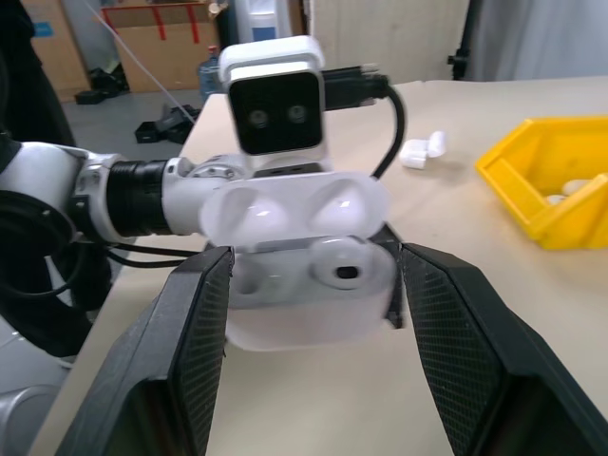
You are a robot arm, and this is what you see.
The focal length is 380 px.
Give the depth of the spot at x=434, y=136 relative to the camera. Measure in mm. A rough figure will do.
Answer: The depth is 454 millimeters.
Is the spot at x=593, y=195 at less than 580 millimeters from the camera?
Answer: yep
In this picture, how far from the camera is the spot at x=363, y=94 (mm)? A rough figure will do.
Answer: It's about 181 millimeters away.
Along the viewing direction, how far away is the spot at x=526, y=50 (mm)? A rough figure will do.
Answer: 1124 millimeters, roughly.
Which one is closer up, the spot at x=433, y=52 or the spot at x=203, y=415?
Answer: The spot at x=203, y=415 is nearer the lens.
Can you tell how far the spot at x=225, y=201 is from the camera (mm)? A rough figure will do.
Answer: Estimated at 138 millimeters.
